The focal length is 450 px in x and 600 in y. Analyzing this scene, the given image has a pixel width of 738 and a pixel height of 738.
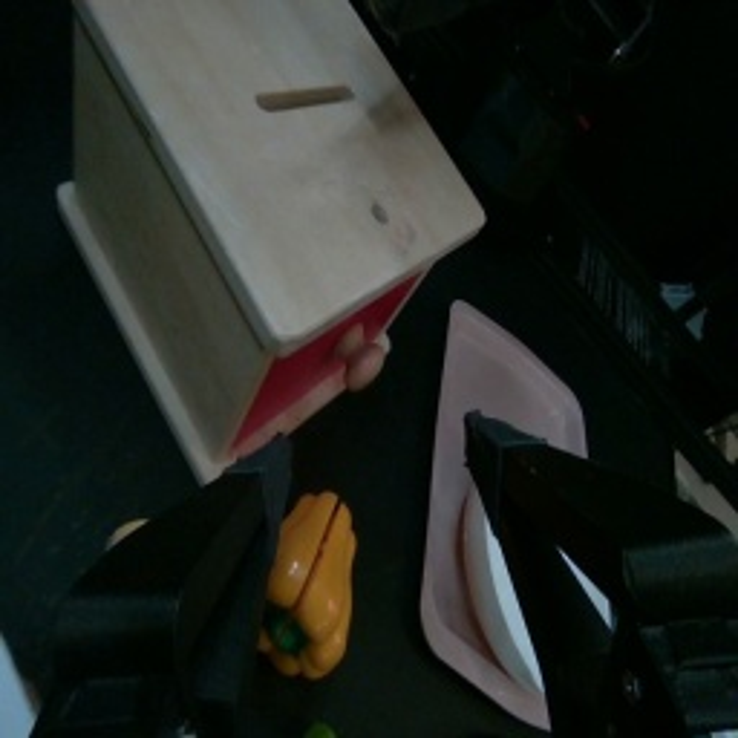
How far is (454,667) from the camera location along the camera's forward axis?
0.796ft

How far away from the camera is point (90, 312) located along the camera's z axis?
22.4cm

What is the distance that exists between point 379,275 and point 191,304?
0.08 metres

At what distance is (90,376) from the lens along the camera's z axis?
8.40 inches

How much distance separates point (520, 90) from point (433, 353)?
0.819ft

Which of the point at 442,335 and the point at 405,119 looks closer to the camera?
the point at 405,119

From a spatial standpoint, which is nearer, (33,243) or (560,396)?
(33,243)

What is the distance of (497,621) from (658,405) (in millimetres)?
384

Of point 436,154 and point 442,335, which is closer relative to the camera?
point 436,154

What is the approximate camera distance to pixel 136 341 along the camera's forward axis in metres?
0.22

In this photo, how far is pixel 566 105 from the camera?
463 mm

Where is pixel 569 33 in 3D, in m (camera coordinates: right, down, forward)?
(0.194, -0.249, 0.437)

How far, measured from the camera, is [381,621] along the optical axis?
0.797 feet

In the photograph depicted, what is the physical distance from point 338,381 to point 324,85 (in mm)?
124

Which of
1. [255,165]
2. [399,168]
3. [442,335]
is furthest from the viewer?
[442,335]

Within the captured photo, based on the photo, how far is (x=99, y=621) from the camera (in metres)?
0.07

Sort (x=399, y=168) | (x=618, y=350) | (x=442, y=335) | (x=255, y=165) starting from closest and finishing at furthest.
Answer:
(x=255, y=165)
(x=399, y=168)
(x=442, y=335)
(x=618, y=350)

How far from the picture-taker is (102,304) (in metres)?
0.23

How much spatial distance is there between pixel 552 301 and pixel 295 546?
1.267ft

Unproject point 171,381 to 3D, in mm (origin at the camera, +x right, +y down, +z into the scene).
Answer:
(-97, 3, 219)

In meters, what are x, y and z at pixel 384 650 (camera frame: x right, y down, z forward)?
(0.007, 0.110, 0.237)

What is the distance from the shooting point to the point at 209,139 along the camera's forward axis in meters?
0.16

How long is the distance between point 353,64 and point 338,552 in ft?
0.60
